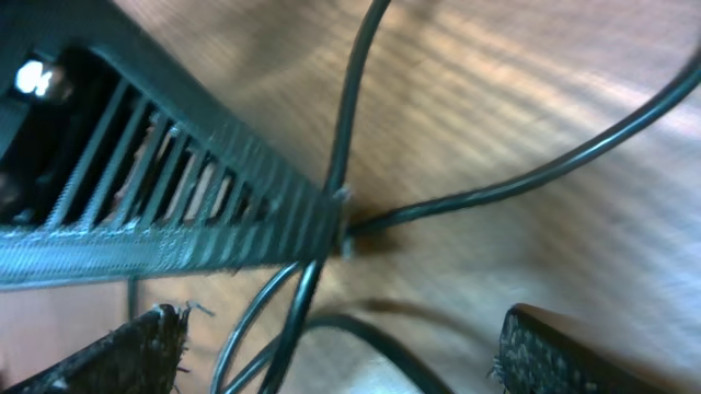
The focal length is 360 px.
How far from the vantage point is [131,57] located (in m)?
0.070

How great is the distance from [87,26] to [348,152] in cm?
8.7

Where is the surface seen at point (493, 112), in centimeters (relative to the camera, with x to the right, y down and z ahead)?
(4.5, -2.6, 11.0)

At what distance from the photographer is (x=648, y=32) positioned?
0.304 feet

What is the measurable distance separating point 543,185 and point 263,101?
0.405 ft

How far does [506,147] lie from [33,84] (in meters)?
0.114

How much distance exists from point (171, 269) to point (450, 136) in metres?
0.090

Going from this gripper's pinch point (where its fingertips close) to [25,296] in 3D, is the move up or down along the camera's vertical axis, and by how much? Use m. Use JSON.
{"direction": "down", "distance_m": 0.044}

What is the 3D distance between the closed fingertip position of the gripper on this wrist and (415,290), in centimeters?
3.0

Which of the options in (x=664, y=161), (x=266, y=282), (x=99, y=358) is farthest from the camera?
(x=266, y=282)

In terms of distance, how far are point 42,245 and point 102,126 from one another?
2.6 centimetres

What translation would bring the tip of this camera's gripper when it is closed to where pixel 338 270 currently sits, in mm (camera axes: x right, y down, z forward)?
(-3, -7, 35)

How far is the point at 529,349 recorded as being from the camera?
8.0cm

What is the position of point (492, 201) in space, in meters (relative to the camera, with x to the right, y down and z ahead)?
(0.043, 0.002, 0.106)

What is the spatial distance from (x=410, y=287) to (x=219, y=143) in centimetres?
7.4

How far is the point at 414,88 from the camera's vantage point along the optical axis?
0.126 metres

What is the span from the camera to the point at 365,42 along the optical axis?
0.141 m

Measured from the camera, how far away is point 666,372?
0.081 metres

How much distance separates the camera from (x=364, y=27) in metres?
0.142

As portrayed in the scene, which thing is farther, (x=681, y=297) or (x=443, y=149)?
(x=443, y=149)

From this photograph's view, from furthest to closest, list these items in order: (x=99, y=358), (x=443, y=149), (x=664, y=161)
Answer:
(x=443, y=149)
(x=664, y=161)
(x=99, y=358)

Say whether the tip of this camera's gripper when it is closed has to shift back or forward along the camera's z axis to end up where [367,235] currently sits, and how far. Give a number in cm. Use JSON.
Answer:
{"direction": "forward", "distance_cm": 3.2}

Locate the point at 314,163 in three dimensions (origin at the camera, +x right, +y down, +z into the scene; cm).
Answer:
(-1.3, -1.3, 14.4)

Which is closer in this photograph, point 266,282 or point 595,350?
point 595,350

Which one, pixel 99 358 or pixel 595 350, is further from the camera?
pixel 595 350

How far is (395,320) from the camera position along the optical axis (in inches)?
4.56

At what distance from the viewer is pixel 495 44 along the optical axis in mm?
113
